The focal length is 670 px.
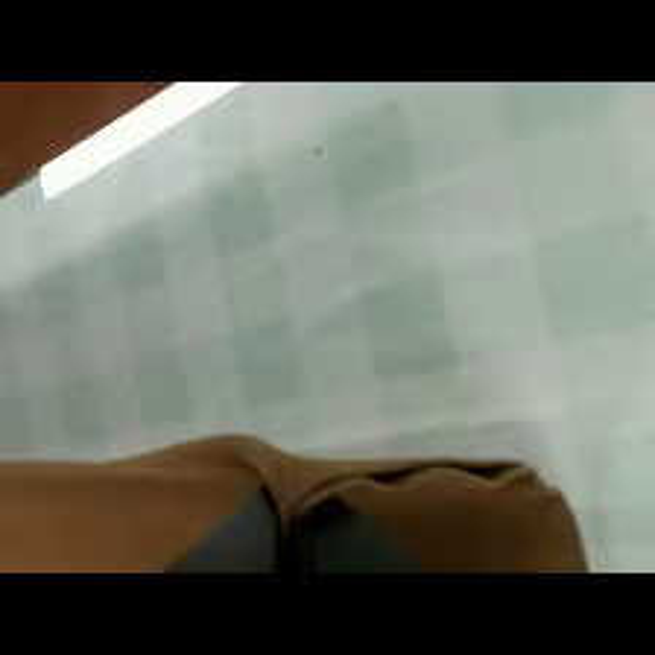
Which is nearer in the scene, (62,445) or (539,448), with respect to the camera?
(539,448)

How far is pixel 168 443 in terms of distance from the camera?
389 mm

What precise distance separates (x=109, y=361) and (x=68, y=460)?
0.081 m

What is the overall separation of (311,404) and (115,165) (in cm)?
18.7

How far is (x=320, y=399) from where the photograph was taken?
32.7 cm

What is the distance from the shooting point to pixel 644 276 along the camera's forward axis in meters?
0.244

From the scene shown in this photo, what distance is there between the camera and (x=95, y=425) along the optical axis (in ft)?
1.392

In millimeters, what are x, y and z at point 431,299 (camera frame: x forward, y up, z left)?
(290, 28, -64)

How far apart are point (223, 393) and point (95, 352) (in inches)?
4.13

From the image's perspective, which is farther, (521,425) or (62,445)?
(62,445)

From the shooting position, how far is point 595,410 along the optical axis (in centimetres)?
25.7

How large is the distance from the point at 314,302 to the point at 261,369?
0.155 feet

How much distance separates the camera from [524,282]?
0.876ft

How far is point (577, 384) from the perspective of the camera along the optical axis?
260mm

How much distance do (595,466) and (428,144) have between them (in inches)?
5.80

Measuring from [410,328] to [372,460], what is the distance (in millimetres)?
64

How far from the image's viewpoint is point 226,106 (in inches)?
13.46

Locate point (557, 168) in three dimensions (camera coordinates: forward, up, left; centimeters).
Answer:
(25.7, 7.5, -10.4)

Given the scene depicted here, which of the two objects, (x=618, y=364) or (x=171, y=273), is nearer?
(x=618, y=364)

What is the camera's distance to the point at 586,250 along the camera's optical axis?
9.99 inches

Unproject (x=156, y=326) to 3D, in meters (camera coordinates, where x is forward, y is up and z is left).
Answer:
(0.385, 0.022, 0.074)
